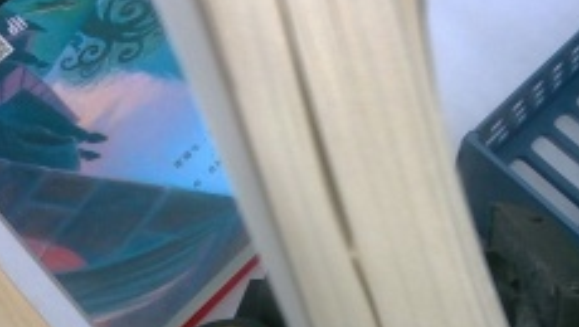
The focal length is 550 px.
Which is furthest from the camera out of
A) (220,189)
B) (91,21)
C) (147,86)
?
(91,21)

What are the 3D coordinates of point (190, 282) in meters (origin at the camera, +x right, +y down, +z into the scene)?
(-0.053, 0.065, 0.300)

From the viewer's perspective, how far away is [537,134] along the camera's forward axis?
34.6 cm

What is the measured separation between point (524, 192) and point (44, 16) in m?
0.321

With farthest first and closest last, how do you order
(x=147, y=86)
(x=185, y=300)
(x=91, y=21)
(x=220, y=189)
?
(x=91, y=21) > (x=147, y=86) > (x=220, y=189) > (x=185, y=300)

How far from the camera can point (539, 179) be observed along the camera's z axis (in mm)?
336

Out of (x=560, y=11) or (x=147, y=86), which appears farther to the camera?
(x=560, y=11)

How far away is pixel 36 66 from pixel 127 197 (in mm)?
113

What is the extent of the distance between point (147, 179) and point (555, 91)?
264 millimetres

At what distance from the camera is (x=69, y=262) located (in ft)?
1.040

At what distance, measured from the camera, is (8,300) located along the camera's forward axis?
0.379 m

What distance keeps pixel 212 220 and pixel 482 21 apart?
0.786ft

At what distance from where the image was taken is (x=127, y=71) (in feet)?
1.180

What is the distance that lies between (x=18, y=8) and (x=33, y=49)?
0.114 ft

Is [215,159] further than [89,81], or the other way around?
[89,81]

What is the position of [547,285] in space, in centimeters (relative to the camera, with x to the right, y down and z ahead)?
(3.8, 1.8, 7.6)

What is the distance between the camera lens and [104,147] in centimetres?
34.1

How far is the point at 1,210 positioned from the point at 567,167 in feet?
1.136

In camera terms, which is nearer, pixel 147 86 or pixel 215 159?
pixel 215 159

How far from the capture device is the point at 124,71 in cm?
36.0

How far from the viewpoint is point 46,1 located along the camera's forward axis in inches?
15.40

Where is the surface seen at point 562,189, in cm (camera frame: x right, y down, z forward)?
(17.4, 1.6, 32.9)

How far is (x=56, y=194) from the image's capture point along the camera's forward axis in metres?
0.335
